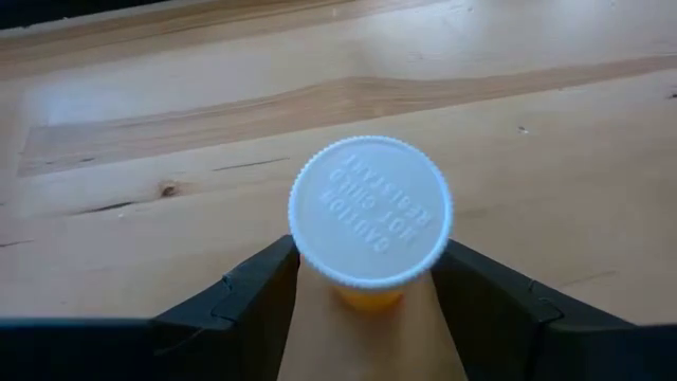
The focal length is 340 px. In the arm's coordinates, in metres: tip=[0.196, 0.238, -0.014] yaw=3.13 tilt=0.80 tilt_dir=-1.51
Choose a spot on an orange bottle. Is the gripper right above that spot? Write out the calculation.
Orange bottle: at (370, 216)
Spot straight below the gripper: (372, 253)
Offset right in the image ≈ -0.001 m
Offset up in the image ≈ -0.011 m (measured parallel to the ground, though from here the point appears above the landing spot)
Image right, in the arm's axes = (cos(yaw), sin(yaw)) = (cos(3.13), sin(3.13)) = (-1.000, 0.012)
Image up, in the arm's axes = (-sin(yaw), cos(yaw)) = (-0.012, -1.000)
Move = offset right · image right + offset up · image up = -0.001 · (-1.000, 0.012) + (-0.011) · (-0.012, -1.000) = (0.001, 0.011) m
Target = tip + move = (0.196, 0.238) + (0.001, 0.011) = (0.197, 0.249) m
Length of the move = √(0.001² + 0.011²) = 0.011 m
Lined up (within 0.02 m)? 0.011 < 0.02, so yes
